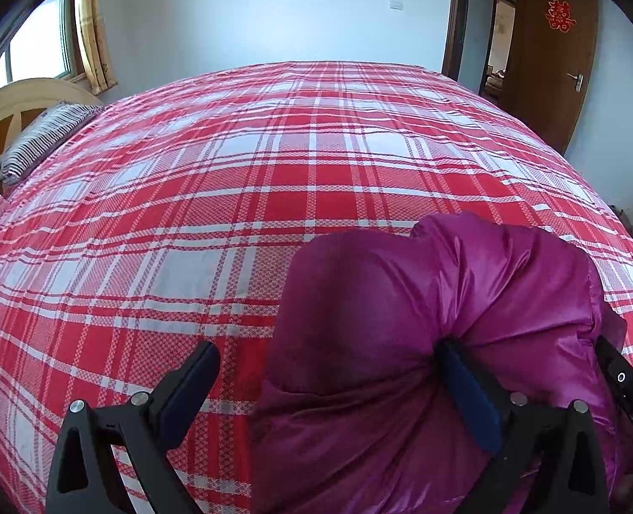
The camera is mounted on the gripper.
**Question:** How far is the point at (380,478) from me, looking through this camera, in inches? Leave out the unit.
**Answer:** 2.6

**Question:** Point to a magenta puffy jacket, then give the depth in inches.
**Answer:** (408,357), 3.8 inches

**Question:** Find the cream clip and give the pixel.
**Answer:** Not in this picture.

